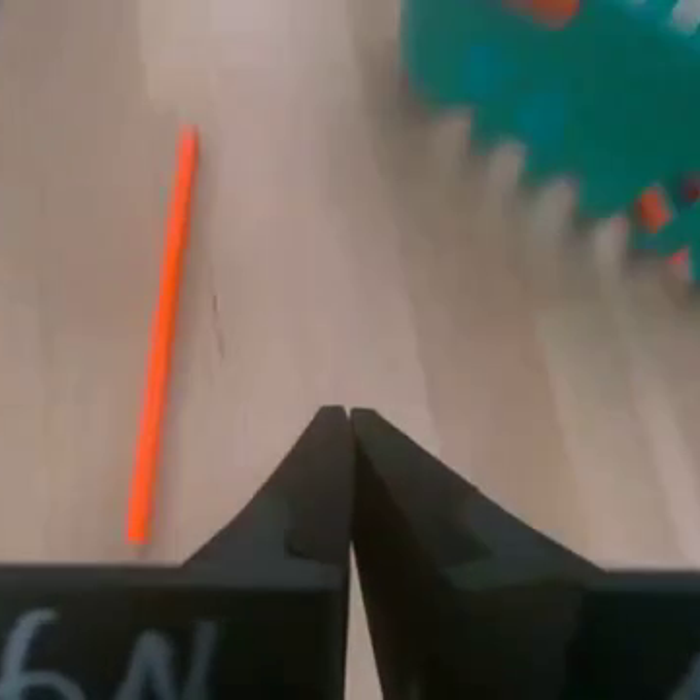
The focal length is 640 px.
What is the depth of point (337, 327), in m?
0.24
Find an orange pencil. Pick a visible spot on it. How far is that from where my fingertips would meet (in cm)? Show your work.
Where the fingertips would meet: at (345, 457), depth ≈ 10.9 cm
Orange pencil: at (187, 156), depth ≈ 25.4 cm
Forward = object depth - fingertip depth = 25.4 - 10.9 = 14.5 cm
Right of the fingertips ≈ -4.9 cm
Down from the fingertips ≈ -9.6 cm
Total distance = sqrt(forward^2 + right^2 + down^2) = sqrt(14.5^2 + (-4.9)^2 + (-9.6)^2) = 18.1 cm
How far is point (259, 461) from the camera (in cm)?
22.2
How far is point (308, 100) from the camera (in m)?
0.27
